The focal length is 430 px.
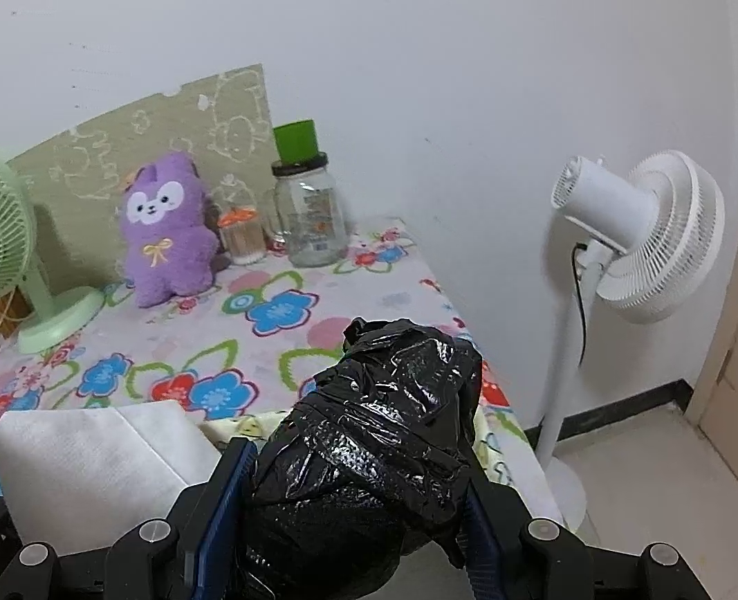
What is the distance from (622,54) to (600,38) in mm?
55

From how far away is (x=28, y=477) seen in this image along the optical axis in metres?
0.088

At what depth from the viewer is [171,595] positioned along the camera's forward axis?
0.056 m

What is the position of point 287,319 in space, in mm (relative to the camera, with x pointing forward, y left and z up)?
(456, 88, -21)

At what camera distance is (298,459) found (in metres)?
0.093

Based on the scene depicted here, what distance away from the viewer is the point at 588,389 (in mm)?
1002

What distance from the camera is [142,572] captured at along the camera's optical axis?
56 millimetres

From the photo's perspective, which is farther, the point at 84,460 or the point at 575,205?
the point at 575,205

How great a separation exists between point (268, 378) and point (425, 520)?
309 millimetres

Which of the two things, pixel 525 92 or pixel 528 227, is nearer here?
pixel 525 92

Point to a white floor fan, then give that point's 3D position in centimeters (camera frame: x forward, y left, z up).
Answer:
(642,233), at (53.9, -40.9, 10.8)

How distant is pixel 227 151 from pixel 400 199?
28.6cm

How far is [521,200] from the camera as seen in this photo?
0.710m

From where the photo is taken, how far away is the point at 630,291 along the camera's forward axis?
1.800 feet

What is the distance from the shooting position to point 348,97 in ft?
1.949

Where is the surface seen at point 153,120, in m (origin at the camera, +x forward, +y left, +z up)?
(0.557, 0.324, 0.284)

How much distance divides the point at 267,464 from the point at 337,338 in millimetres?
314

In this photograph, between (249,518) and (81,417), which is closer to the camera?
(249,518)
